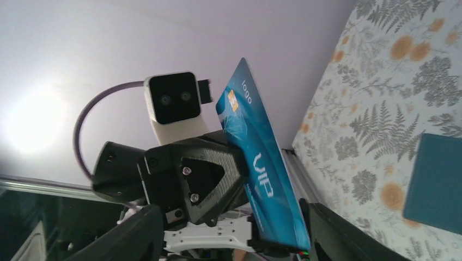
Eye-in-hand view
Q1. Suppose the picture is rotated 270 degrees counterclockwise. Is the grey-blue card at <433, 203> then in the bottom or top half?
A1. Bottom

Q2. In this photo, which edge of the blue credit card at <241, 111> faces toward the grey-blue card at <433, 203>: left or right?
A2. Right

